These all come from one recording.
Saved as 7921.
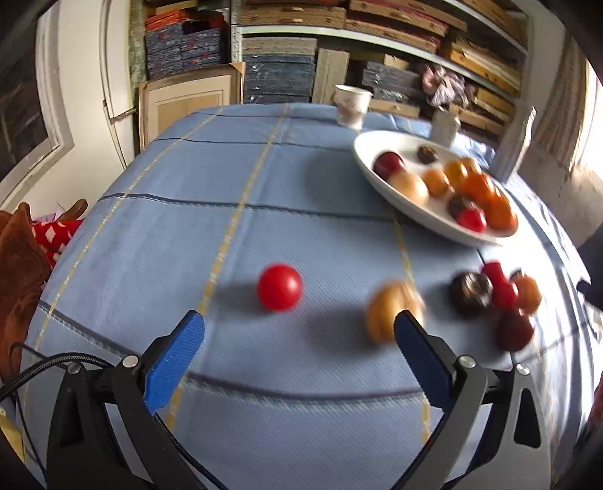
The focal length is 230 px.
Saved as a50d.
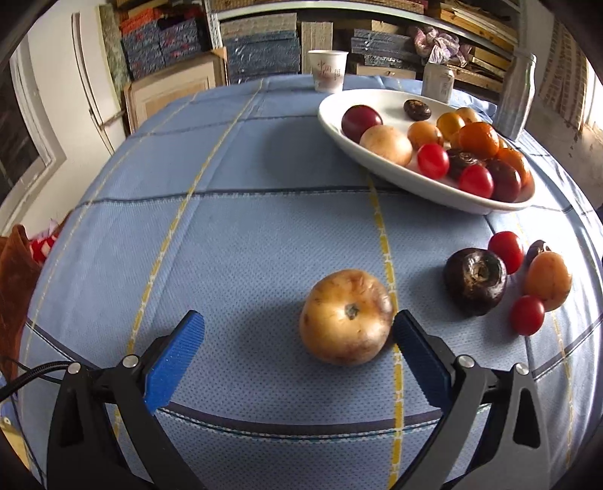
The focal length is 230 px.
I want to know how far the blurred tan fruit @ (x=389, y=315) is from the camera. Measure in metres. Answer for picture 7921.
~0.126 meters

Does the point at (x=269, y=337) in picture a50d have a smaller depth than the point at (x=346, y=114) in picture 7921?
yes

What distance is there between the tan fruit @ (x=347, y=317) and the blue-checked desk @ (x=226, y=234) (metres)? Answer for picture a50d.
~0.105 meters

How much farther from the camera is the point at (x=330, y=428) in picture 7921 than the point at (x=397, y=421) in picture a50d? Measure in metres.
0.021 meters

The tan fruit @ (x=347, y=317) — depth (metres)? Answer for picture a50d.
~0.090 meters

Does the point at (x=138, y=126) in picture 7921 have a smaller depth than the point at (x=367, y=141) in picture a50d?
no

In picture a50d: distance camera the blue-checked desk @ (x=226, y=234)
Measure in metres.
~0.158 meters

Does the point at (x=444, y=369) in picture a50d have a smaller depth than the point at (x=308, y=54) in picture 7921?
yes

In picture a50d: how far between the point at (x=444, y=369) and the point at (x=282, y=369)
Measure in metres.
~0.075 meters

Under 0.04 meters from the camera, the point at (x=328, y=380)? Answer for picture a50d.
no

